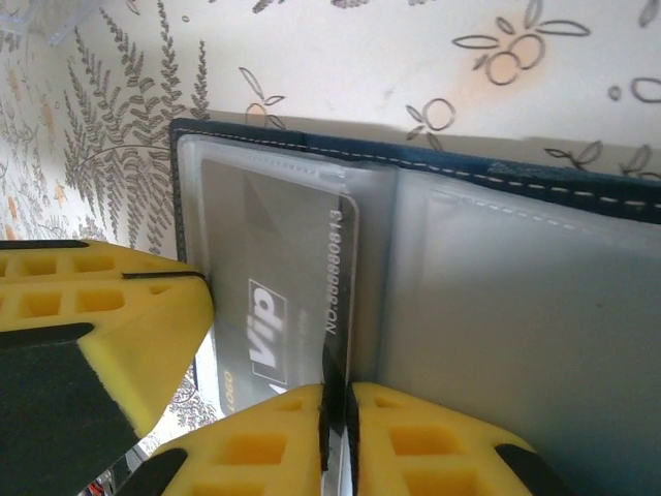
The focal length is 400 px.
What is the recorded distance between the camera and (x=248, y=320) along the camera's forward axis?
11.3cm

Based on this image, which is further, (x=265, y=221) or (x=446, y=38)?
(x=265, y=221)

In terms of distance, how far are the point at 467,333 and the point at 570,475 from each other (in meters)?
0.028

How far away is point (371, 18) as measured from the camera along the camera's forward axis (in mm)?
77

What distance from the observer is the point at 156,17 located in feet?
0.412

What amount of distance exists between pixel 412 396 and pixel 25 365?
3.08 inches

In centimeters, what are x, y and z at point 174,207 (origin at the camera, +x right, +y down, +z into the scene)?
(-5.6, -1.4, 14.2)

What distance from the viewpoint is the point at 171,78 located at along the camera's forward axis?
0.128 meters

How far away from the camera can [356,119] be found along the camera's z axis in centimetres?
8.5

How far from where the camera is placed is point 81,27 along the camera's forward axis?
0.164 meters

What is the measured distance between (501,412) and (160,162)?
0.437ft

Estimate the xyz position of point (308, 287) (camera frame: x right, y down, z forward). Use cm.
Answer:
(-0.6, 0.9, 9.2)

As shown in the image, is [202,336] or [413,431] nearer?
[413,431]

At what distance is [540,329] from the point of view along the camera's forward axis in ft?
0.211

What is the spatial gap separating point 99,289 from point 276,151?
5.7 cm

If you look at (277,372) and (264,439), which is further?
(277,372)

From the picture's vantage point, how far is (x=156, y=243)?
164mm

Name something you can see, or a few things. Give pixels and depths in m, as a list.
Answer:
- card holder (496, 172): 0.066 m
- grey card (279, 258): 0.097 m
